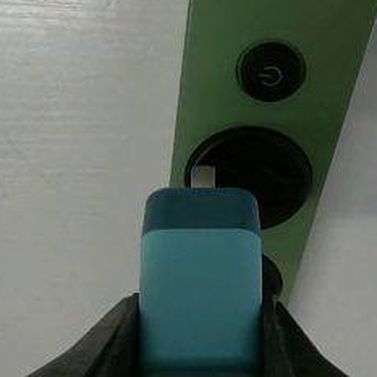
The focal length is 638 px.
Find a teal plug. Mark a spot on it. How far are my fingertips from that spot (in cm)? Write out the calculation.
Where the fingertips would meet: at (202, 311), depth: about 14.9 cm
Teal plug: at (201, 301), depth: about 13.4 cm
Forward = object depth - fingertip depth = 13.4 - 14.9 = -1.5 cm
Right of the fingertips: about 0.0 cm
Down from the fingertips: about -0.4 cm
Distance = sqrt(forward^2 + right^2 + down^2) = sqrt((-1.5)^2 + 0.0^2 + (-0.4)^2) = 1.6 cm
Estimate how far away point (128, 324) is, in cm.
12.6
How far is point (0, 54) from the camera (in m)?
0.192
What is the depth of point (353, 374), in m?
0.295
